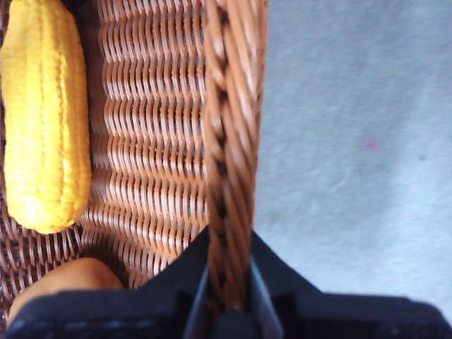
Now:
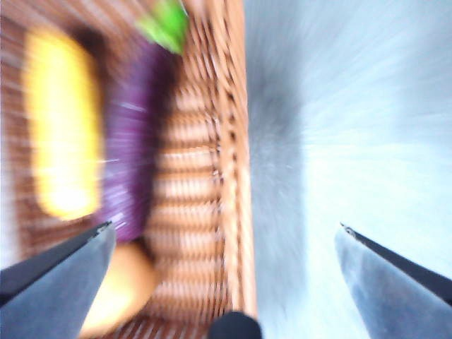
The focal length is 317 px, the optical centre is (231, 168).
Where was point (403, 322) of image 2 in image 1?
on the gripper
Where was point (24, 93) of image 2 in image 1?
out of view
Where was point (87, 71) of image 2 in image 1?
out of view
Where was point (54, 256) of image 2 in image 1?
on the gripper
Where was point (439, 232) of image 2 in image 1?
out of view
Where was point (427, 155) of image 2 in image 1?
out of view
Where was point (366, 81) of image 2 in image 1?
out of view
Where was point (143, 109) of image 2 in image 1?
out of view
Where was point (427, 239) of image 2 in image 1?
out of view
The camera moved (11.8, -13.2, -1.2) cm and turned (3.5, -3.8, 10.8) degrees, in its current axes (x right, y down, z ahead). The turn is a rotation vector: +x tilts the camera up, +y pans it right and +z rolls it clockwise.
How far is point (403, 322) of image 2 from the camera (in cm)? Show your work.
Same point in image 1: it moves with the camera, so can't triangulate
Depth ~ 5.4 cm
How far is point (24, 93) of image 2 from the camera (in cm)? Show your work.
Same point in image 1: out of view, so can't triangulate
Depth ~ 23.6 cm
